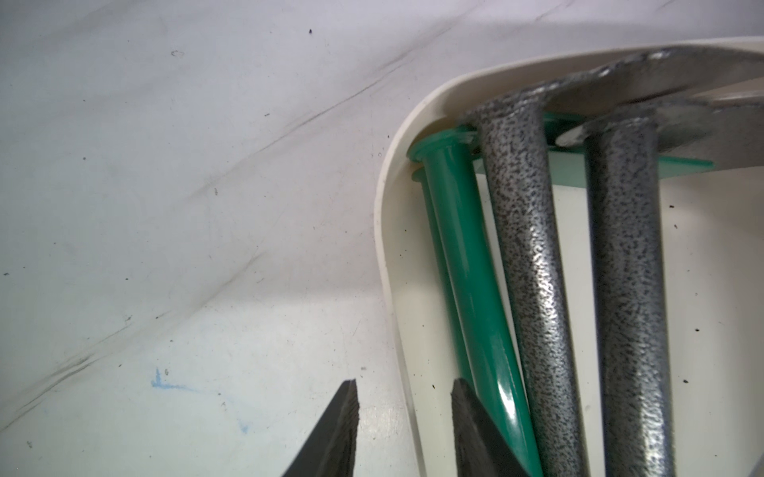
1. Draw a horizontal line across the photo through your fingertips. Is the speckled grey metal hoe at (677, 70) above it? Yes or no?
yes
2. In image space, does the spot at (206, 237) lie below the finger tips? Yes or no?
no
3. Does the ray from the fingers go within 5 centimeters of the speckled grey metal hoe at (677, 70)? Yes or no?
no
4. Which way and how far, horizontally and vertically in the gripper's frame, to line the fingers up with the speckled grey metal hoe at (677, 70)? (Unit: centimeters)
right 8.3 centimeters; up 9.4 centimeters
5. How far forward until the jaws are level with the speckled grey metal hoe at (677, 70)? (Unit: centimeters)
2.9 centimeters
